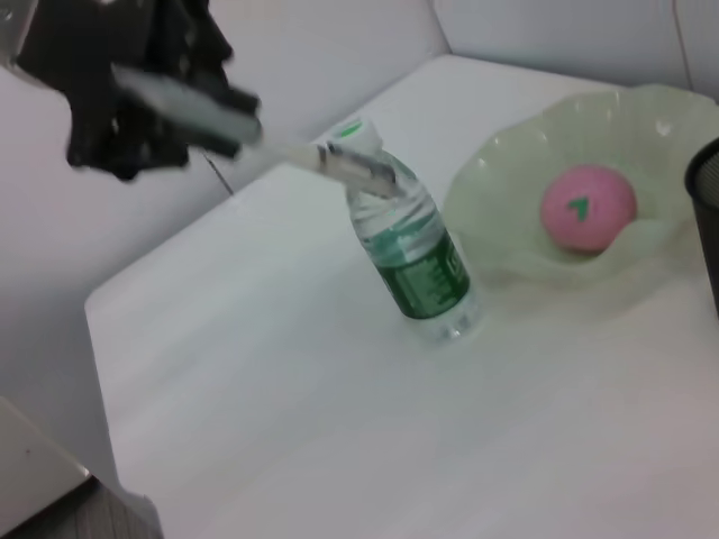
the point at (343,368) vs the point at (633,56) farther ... the point at (633,56)
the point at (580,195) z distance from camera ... 49 cm
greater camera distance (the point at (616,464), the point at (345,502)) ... the point at (345,502)
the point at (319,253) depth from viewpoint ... 70 cm
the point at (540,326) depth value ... 49 cm
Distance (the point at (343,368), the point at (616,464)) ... 23 cm
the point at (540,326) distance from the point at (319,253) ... 28 cm
